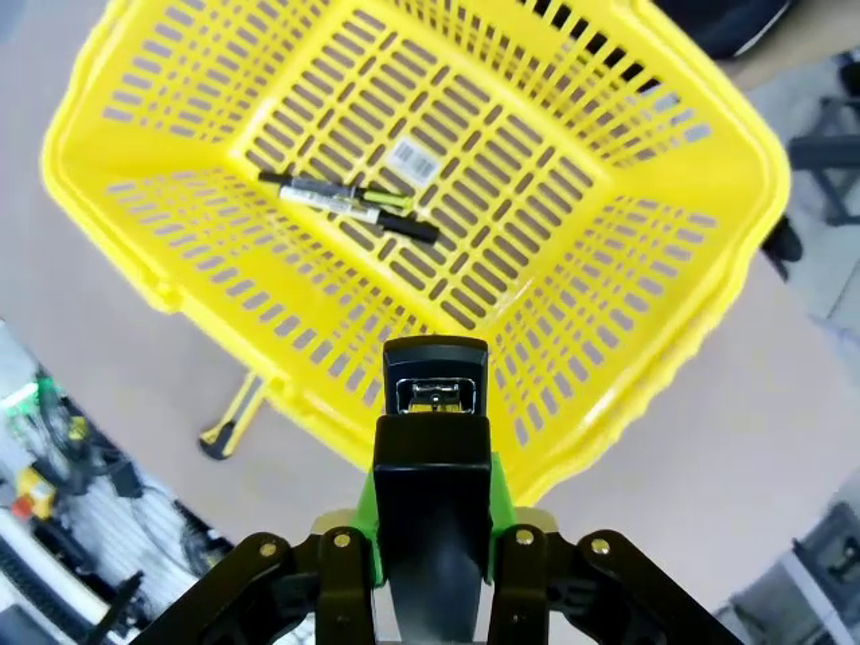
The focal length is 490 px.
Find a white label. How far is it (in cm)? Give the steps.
Location: (410, 160)
Edge pixels: (392, 149), (434, 176)
Apparent size = sqrt((434 - 392)**2 + (176 - 149)**2) = 50 px
True size ~ 4.0 cm
Distance = focal length * true size / apparent size = 490 * 4.0 / 50 = 39.2 cm
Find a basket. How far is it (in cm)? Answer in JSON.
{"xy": [601, 184], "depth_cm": 36.5}
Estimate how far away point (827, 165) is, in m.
0.971
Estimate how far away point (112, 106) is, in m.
0.231
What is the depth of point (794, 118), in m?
1.082
